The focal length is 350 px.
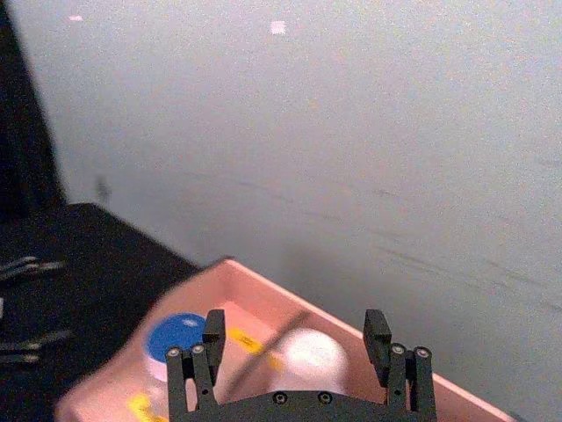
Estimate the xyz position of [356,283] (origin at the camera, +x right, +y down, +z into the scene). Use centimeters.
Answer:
(8.8, 8.2, 39.1)

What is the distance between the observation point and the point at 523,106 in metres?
0.239

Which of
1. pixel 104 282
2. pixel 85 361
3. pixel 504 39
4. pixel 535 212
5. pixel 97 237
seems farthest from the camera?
pixel 97 237

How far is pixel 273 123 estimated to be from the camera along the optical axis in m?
0.386

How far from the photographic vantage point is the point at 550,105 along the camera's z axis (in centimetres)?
23.0

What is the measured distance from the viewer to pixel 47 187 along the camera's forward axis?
33.81 inches

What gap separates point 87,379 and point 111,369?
0.063 feet

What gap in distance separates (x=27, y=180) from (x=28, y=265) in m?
0.612

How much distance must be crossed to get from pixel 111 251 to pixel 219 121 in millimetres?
344

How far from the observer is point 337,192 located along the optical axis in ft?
1.195

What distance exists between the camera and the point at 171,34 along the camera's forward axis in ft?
1.439

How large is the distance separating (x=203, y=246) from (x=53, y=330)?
0.758ft

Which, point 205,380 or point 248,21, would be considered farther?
point 248,21

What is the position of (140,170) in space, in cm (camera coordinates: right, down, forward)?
(-24.6, -7.1, 61.2)

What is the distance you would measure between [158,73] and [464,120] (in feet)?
1.310

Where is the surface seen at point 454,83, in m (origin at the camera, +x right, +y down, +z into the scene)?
(0.134, -0.097, 0.262)

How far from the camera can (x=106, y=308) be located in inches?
19.44

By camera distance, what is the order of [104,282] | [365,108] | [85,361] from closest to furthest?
[365,108], [85,361], [104,282]

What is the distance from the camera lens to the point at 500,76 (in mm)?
242

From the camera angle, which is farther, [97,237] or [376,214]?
[97,237]

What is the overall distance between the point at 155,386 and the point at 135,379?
0.020m

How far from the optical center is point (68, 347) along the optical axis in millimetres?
427
